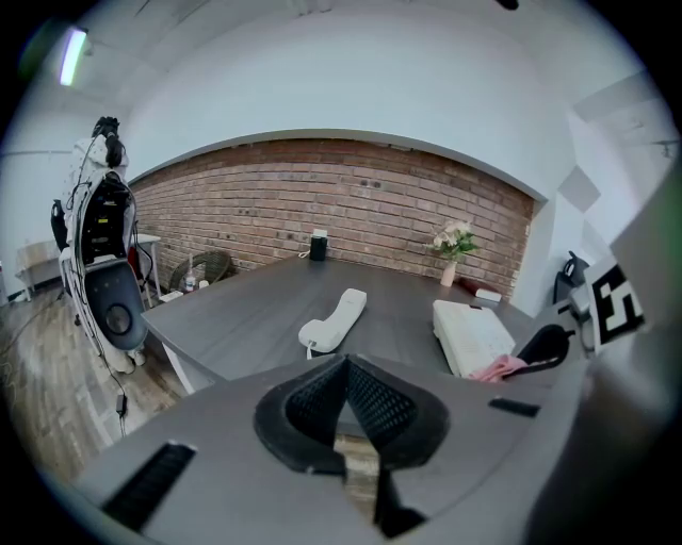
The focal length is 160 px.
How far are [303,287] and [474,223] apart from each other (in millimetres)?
972

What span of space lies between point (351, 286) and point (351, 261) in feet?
1.335

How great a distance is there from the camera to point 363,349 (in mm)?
245

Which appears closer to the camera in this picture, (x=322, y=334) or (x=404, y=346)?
(x=322, y=334)

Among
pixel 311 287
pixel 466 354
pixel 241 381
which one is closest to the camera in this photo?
pixel 241 381

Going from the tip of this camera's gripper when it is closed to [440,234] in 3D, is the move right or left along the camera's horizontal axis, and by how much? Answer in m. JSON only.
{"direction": "right", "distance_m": 0.432}

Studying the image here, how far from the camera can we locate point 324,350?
18.8cm

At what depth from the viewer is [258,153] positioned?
82.9 cm

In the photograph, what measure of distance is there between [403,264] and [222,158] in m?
1.476

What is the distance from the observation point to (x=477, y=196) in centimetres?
70.4

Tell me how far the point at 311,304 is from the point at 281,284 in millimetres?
138

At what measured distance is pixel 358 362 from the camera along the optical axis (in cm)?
9.3

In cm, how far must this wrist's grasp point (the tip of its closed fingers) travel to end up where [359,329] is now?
19.9

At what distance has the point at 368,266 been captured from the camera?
0.861m

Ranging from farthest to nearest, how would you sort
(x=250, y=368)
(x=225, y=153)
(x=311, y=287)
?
(x=225, y=153) > (x=311, y=287) > (x=250, y=368)

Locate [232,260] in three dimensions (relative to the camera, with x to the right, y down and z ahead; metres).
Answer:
(-0.810, -0.096, 1.033)

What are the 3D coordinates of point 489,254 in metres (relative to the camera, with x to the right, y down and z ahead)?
(0.879, -0.112, 0.768)

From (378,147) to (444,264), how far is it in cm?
75.4

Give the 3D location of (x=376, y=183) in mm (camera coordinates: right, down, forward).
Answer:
(177, -485, 788)

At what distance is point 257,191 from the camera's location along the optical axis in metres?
0.891

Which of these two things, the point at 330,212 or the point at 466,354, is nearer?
the point at 466,354

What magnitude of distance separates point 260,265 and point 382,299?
874 millimetres

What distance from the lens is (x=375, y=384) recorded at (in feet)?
0.240

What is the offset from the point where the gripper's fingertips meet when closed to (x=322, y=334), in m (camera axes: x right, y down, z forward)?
(-0.036, 0.027, 0.089)

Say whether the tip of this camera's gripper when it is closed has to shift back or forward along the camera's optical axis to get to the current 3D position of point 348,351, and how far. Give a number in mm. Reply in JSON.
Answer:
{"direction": "forward", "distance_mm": 125}

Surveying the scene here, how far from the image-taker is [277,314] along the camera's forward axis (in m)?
0.299

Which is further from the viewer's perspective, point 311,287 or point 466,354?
point 311,287
